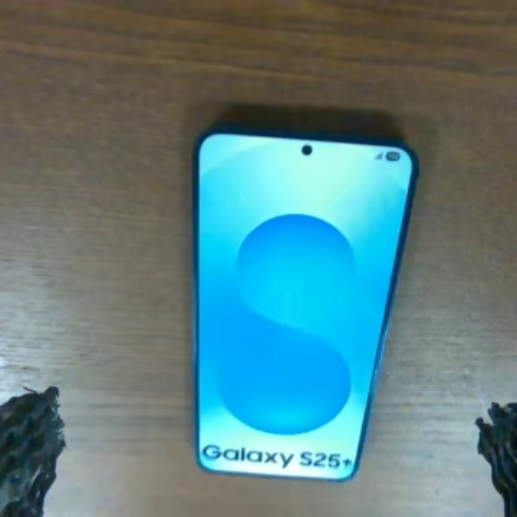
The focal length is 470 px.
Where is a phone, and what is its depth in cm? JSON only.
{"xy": [302, 206], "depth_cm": 16.5}
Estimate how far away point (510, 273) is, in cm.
18.5
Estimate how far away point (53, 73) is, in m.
0.156
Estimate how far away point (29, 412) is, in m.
0.084
